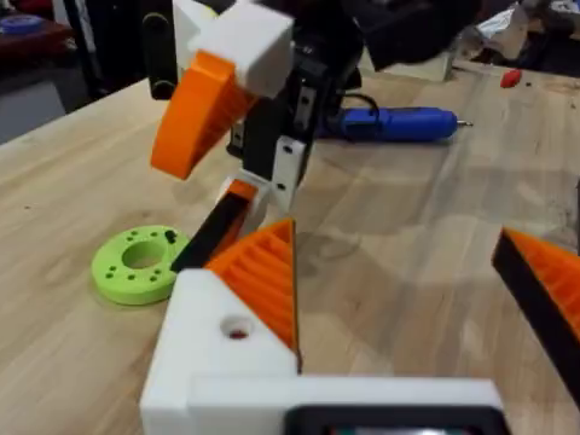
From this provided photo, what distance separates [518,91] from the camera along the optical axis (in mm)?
770

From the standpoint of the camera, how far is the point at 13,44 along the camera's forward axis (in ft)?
4.376

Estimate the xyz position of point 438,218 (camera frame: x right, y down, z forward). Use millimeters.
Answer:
(162, 1, 479)

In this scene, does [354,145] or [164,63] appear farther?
[354,145]

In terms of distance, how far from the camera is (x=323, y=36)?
0.992 ft

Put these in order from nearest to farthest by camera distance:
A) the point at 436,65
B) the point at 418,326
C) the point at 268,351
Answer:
the point at 268,351 < the point at 418,326 < the point at 436,65

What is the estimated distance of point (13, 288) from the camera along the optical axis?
394 mm

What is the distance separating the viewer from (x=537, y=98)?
0.745m

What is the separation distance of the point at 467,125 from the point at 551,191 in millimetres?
183

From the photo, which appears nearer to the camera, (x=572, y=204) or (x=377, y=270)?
(x=377, y=270)

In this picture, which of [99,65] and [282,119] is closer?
[282,119]

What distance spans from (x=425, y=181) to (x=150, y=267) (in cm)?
33.4

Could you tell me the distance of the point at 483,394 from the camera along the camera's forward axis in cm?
10.8

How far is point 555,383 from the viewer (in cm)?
32.2

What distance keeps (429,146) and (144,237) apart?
1.303 feet

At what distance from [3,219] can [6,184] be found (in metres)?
0.076

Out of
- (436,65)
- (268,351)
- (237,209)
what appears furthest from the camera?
(436,65)

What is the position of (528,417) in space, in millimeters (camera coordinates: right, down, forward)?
(165, 138, 301)

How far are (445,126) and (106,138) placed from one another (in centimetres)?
46.6

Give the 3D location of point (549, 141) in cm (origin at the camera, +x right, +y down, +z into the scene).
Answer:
(36.8, -10.7, 62.2)

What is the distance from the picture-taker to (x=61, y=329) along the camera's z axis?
35.8 centimetres

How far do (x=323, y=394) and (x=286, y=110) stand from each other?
21.0cm

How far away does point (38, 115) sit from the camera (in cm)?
149.2
